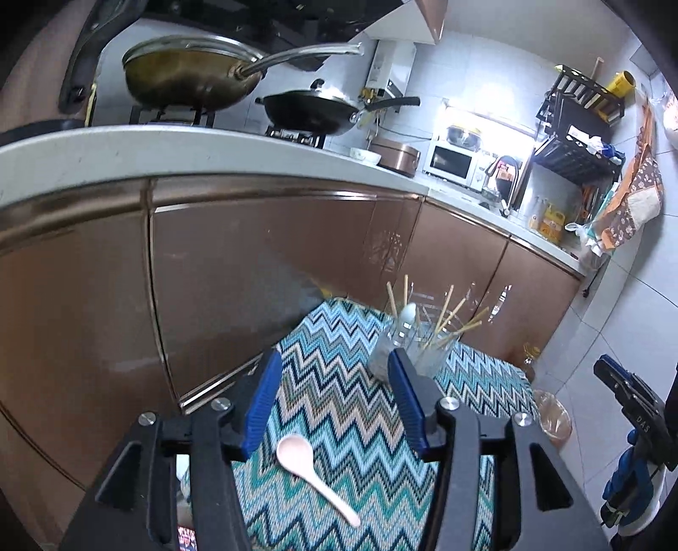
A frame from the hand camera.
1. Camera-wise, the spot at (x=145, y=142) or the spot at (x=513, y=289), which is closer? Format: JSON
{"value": "spot at (x=145, y=142)"}
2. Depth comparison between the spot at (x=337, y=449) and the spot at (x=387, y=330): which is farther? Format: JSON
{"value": "spot at (x=387, y=330)"}
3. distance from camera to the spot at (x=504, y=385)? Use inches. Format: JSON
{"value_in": 19.6}
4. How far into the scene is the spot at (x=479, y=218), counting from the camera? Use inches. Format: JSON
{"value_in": 40.7}
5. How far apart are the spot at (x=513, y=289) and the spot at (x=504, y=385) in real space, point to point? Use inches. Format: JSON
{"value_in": 28.5}
